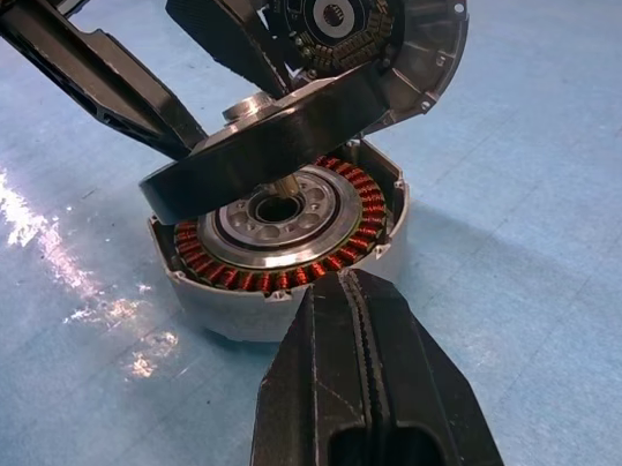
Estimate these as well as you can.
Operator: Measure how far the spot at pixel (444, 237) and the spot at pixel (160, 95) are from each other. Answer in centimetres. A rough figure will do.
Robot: It's about 14 cm.
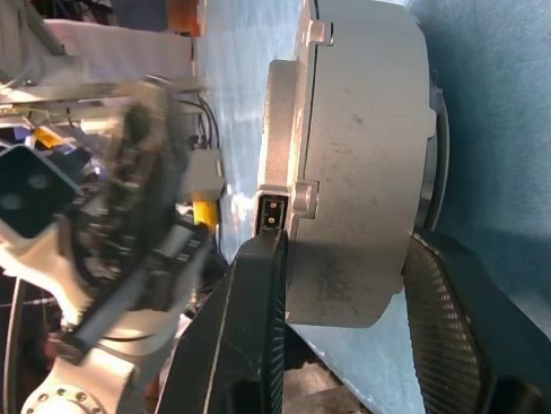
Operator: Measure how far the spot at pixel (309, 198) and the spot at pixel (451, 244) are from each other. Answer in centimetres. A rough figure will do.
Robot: It's about 3 cm.
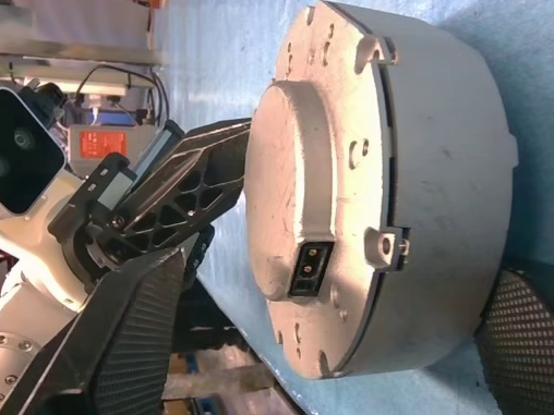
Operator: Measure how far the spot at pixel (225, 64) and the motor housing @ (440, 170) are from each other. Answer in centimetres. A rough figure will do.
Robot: It's about 29 cm.
